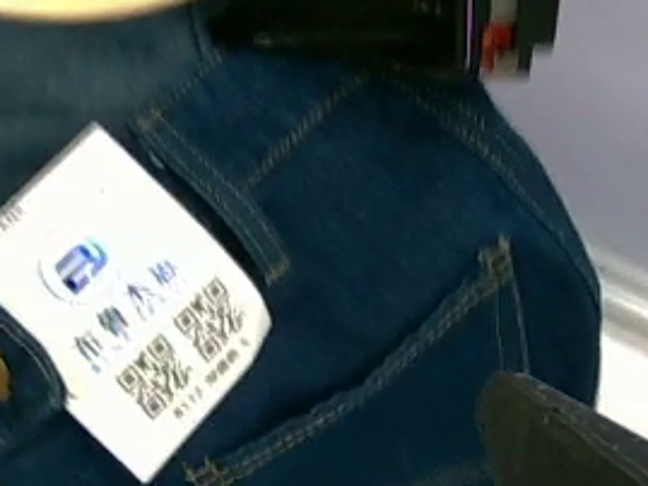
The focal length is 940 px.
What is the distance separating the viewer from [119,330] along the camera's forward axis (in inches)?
10.70

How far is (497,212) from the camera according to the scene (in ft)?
1.035

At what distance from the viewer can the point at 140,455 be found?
0.276 metres

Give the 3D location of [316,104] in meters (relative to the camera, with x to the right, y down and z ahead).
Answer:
(-0.003, -0.044, 0.300)

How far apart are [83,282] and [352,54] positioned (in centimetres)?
10.6

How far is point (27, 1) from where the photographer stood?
0.864 ft

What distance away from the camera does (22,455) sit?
0.953 ft

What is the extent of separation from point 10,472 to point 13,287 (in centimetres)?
6.7

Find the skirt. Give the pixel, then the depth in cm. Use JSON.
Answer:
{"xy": [393, 318], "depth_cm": 31.5}

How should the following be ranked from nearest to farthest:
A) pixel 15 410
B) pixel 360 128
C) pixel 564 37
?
1. pixel 15 410
2. pixel 360 128
3. pixel 564 37

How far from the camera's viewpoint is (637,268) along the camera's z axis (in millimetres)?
710

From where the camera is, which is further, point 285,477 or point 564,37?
point 564,37

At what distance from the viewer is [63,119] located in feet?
0.925

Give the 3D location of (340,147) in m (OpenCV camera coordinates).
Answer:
(0.005, -0.030, 0.303)

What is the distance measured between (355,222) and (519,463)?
0.569ft

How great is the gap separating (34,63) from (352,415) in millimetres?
155

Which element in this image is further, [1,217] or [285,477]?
[285,477]

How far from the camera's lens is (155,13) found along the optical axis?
290 millimetres
